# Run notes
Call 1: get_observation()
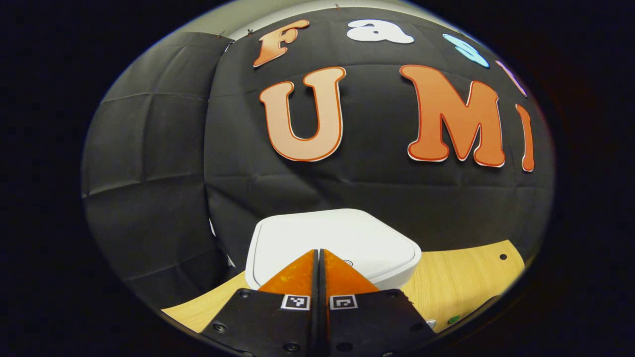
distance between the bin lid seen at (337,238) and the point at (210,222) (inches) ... 33.0
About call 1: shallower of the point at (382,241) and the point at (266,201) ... point at (382,241)
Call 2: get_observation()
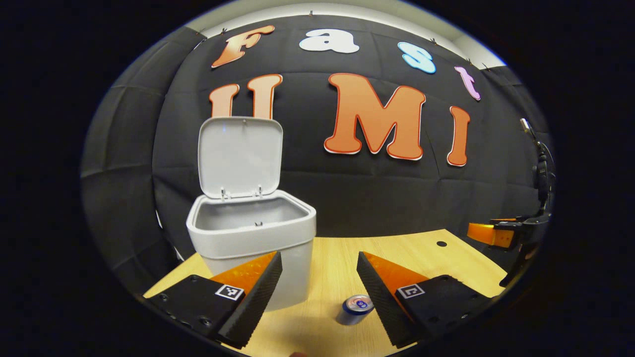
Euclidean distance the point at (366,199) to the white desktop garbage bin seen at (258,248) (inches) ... 19.4
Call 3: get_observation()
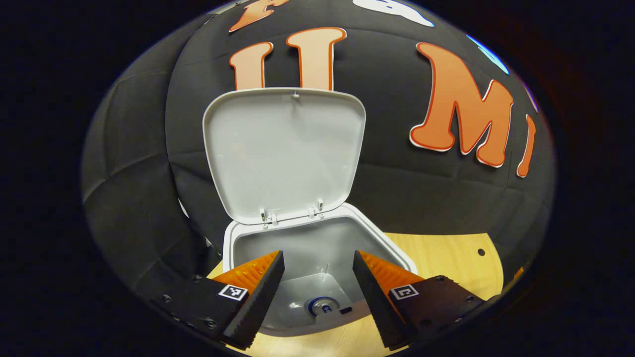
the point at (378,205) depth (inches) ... 19.2
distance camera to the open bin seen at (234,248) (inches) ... 8.3
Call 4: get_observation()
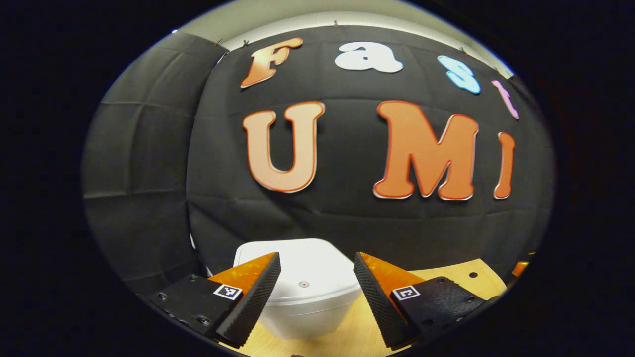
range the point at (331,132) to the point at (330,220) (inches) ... 13.0
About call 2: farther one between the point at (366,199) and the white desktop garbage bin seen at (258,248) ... point at (366,199)
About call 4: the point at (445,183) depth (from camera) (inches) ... 14.8
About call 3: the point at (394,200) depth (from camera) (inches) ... 18.0
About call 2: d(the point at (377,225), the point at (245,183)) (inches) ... 22.7
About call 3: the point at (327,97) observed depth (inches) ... 7.5
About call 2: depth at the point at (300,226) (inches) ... 10.6
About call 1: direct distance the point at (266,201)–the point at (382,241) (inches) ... 22.4
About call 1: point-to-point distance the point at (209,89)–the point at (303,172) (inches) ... 30.8
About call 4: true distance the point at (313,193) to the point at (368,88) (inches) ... 17.3
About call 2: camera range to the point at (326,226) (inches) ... 26.4
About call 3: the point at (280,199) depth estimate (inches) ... 10.5
